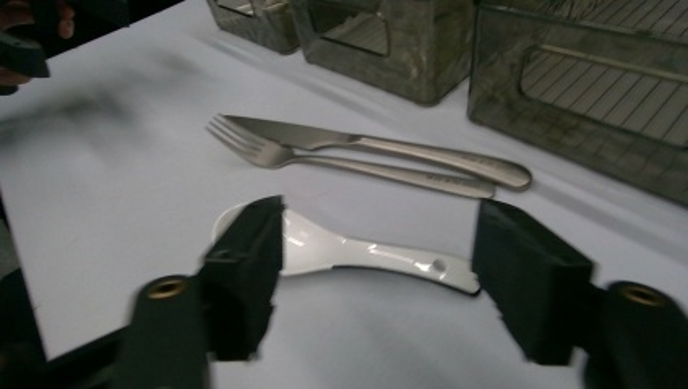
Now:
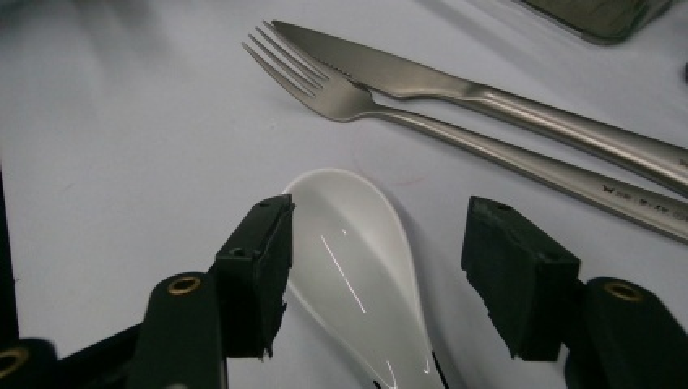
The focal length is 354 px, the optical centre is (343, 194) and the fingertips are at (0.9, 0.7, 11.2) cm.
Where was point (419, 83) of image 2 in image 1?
[321, 139]
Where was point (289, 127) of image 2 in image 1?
[240, 176]
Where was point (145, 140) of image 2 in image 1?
[134, 199]
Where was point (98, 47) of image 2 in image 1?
[93, 144]
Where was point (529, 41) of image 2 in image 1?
[386, 109]
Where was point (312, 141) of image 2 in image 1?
[256, 182]
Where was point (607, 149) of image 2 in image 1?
[428, 158]
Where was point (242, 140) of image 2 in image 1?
[208, 188]
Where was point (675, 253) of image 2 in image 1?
[471, 205]
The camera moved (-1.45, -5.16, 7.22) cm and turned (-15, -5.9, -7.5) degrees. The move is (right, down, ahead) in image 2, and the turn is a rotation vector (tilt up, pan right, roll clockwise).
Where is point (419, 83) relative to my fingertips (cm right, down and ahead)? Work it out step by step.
Same point in image 1: (321, 139)
Lens distortion: small
Corrected for the turn = (321, 139) rotated by (15, 5.9, 7.5) degrees = (372, 38)
Parallax in x = 372 - 419 = -47 px
Pixels from centre = 372 - 343 = 29 px
Depth = (focal length * move right - pixels from centre * move ahead) / parallax = (354 * (-1.45) - 29 * 7.22) / (-47) = (-513.3 - 209.38) / (-47) = -722.68 / (-47) = 15.4 cm
Right of the camera = (x - centre x) * depth / focal length = (419 - 343) * 15.4 / 354 = 3.3 cm
Down from the camera = (y - centre y) * depth / focal length = (83 - 194) * 15.4 / 354 = -4.8 cm
Offset = (right, down, depth) - fingertips = (3.3, -4.8, 15.4) - (0.9, 0.7, 11.2) = (2.4, -5.5, 4.2) cm
Would the fingertips close on that exact spot? no
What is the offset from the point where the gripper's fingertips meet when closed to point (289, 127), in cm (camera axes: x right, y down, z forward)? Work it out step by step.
Same point in image 1: (240, 176)
Lens distortion: small
Corrected for the turn = (240, 176) rotated by (15, 5.9, 7.5) degrees = (284, 70)
Parallax in y = 70 - 127 = -57 px
Pixels from centre = 70 - 194 = -124 px
Depth = (focal length * move down - pixels from centre * move ahead) / parallax = (354 * (-5.16) - (-124) * 7.22) / (-57) = (-1826.64 - (-895.28)) / (-57) = -931.36 / (-57) = 16.3 cm
Right of the camera = (x - centre x) * depth / focal length = (289 - 343) * 16.3 / 354 = -2.5 cm
Down from the camera = (y - centre y) * depth / focal length = (127 - 194) * 16.3 / 354 = -3.1 cm
Offset = (right, down, depth) - fingertips = (-2.5, -3.1, 16.3) - (0.9, 0.7, 11.2) = (-3.4, -3.8, 5.1) cm
Would the fingertips close on that exact spot? no
